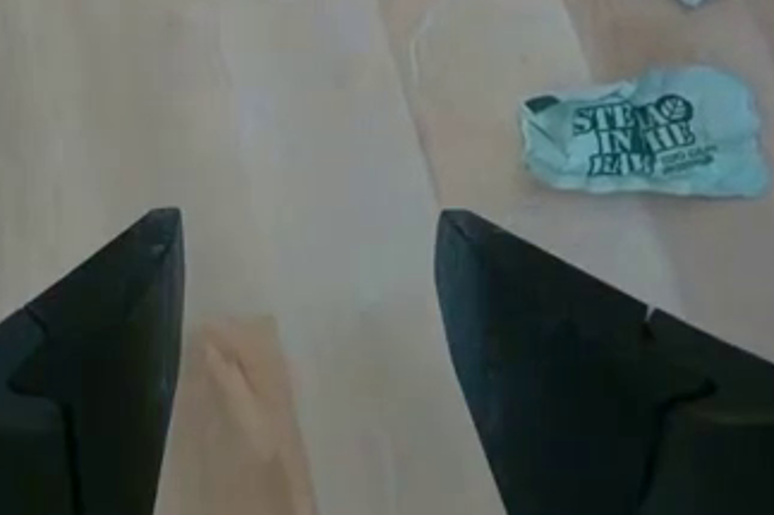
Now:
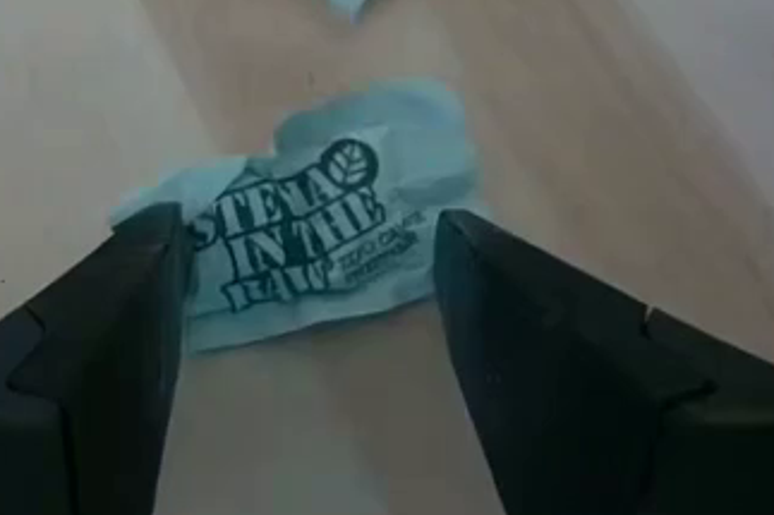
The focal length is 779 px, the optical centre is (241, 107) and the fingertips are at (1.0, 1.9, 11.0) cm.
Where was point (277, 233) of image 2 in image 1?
[629, 133]
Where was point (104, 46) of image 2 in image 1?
[528, 6]
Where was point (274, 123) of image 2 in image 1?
[635, 68]
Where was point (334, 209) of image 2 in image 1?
[661, 130]
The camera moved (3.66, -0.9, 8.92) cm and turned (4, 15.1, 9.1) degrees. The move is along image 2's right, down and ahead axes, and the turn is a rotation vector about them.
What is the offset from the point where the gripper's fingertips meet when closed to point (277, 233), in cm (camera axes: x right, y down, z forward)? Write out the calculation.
Match in image 1: (629, 133)
Lens distortion: small
Corrected for the turn = (629, 133) rotated by (-4, -15.1, -9.1) degrees = (402, 142)
Shift in x = 402 - 277 = 125 px
Pixels from centre = 402 - 241 = 161 px
Depth = (focal length * move right - pixels from centre * move ahead) / shift = (779 * 3.66 - 161 * 8.92) / 125 = (2851.14 - 1436.12) / 125 = 1415.02 / 125 = 11.3 cm
Right of the camera = (x - centre x) * depth / focal length = (277 - 241) * 11.3 / 779 = 0.5 cm
Down from the camera = (y - centre y) * depth / focal length = (233 - 107) * 11.3 / 779 = 1.8 cm
From the fingertips = (right, down, depth) - fingertips = (0.5, 1.8, 11.3) - (1.0, 1.9, 11.0) = (-0.5, -0.1, 0.3) cm
Is that point where the fingertips would close? yes
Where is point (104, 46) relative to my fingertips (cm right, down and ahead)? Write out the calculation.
Match in image 1: (528, 6)
Lens distortion: small
Corrected for the turn = (528, 6) rotated by (-4, -15.1, -9.1) degrees = (296, 39)
Shift in x = 296 - 104 = 192 px
Pixels from centre = 296 - 241 = 55 px
Depth = (focal length * move right - pixels from centre * move ahead) / shift = (779 * 3.66 - 55 * 8.92) / 192 = (2851.14 - 490.6) / 192 = 2360.54 / 192 = 12.3 cm
Right of the camera = (x - centre x) * depth / focal length = (104 - 241) * 12.3 / 779 = -2.2 cm
Down from the camera = (y - centre y) * depth / focal length = (46 - 107) * 12.3 / 779 = -1.0 cm
From the fingertips = (right, down, depth) - fingertips = (-2.2, -1.0, 12.3) - (1.0, 1.9, 11.0) = (-3.2, -2.9, 1.3) cm
Is that point where the fingertips would close? no
